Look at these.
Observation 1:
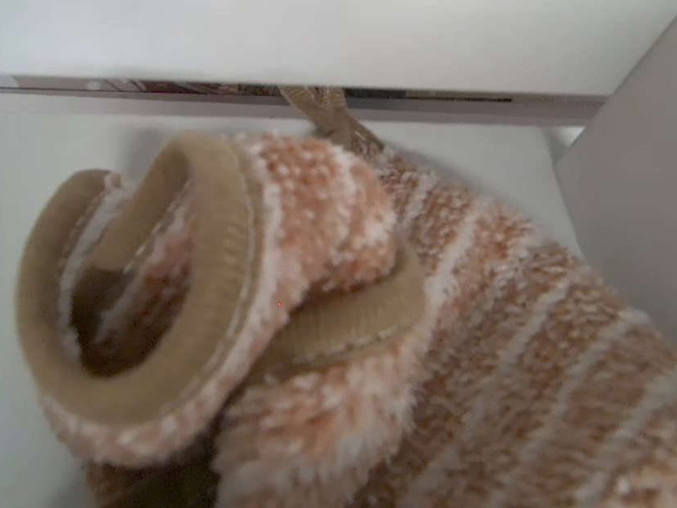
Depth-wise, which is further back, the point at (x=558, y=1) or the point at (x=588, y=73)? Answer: That's the point at (x=588, y=73).
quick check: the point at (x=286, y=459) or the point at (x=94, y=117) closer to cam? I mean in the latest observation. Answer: Going with the point at (x=286, y=459).
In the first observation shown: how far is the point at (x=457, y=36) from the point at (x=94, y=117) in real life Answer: Estimated: 3.6 in.
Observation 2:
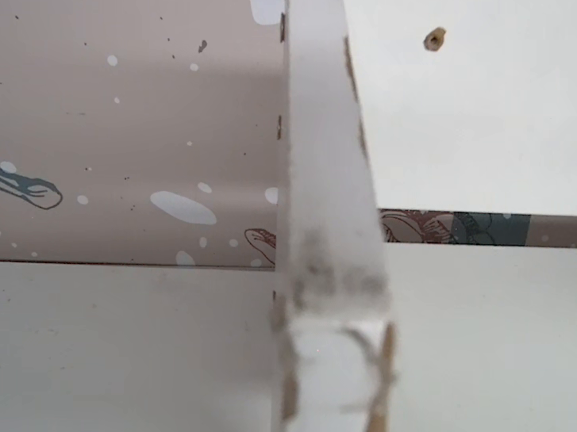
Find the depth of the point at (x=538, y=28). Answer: 5.6 in from the camera.
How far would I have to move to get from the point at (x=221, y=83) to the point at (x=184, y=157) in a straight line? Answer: Straight line: 3.1 in.
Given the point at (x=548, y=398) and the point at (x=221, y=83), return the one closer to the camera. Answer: Going with the point at (x=548, y=398).
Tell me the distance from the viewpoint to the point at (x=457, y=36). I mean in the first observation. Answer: The camera is 4.3 in from the point at (x=457, y=36).
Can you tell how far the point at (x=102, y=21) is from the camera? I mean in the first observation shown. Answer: Close to 3.8 in.
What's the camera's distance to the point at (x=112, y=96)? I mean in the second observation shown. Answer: Roughly 18.2 in from the viewpoint.
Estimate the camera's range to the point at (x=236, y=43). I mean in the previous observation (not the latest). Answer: About 4.1 in.
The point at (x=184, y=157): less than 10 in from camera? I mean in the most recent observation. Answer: no
